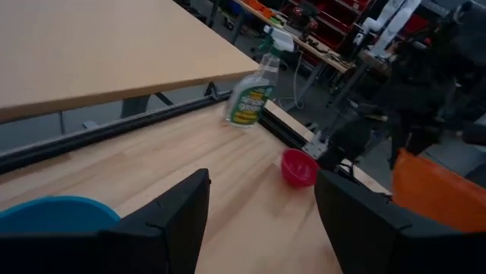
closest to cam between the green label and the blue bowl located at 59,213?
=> The blue bowl.
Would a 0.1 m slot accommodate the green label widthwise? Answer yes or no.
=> Yes.
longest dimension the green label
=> 0.119 m.
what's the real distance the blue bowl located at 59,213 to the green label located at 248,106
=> 0.479 m.
